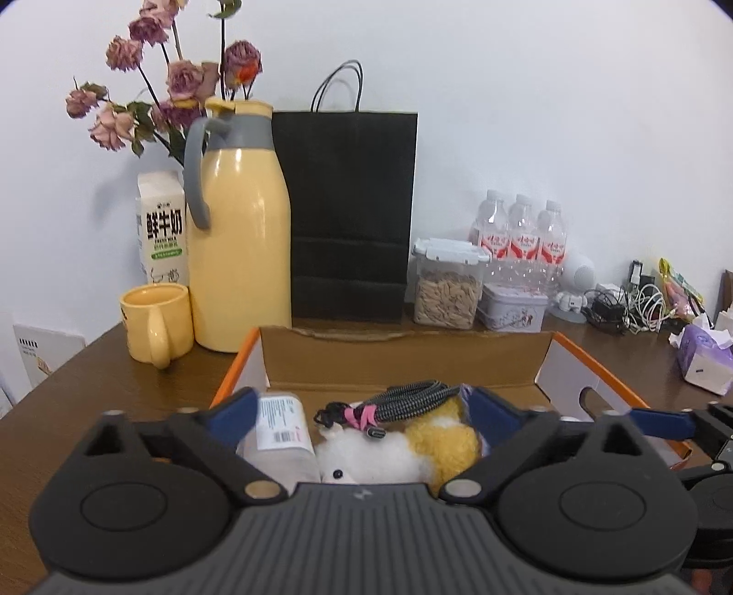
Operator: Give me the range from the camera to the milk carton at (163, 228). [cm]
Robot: Estimated at 43.8 cm.
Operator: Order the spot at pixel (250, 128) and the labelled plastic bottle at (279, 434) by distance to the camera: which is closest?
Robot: The labelled plastic bottle at (279, 434), it seems.
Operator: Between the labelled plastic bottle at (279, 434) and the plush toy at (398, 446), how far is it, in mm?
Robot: ~75 mm
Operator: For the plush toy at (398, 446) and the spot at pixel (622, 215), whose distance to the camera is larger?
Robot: It would be the spot at pixel (622, 215).
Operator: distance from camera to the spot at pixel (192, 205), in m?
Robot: The camera is 0.321 m from the spot at pixel (192, 205).
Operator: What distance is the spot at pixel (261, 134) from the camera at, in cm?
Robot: Looks like 36.5 cm.
